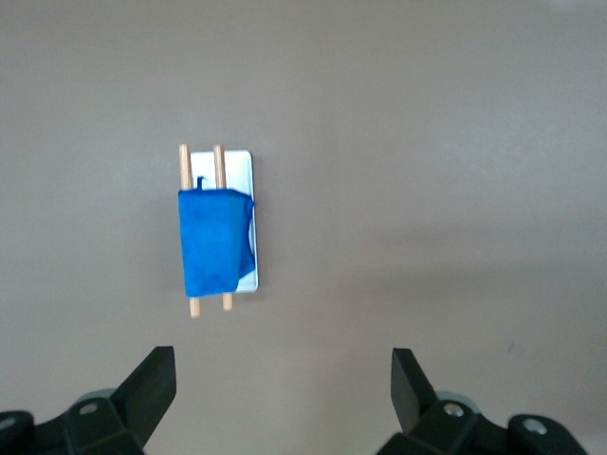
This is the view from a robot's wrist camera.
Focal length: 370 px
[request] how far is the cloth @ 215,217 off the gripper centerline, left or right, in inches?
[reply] Just about 4.6 inches left.
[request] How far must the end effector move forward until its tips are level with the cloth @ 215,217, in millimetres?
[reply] That'd be 350 millimetres.
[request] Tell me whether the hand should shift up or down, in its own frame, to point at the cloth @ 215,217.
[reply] It's up in the gripper's frame.
